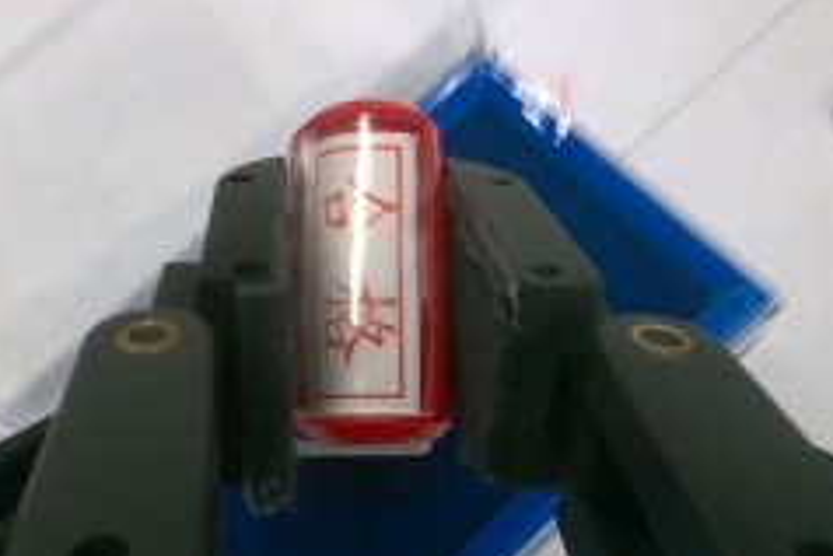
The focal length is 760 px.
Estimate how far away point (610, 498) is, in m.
0.08
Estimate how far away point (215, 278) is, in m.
0.09
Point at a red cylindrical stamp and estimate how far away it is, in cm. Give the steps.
Position in the image: (365, 169)
Edges: (363, 102), (373, 441)
Apparent size = √((373 − 363)² + (441 − 102)²) = 339 px
True size ≈ 4.7 cm
Depth = focal length × true size ÷ apparent size = 760 × 4.7 ÷ 339 = 10.5 cm
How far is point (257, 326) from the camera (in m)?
0.08
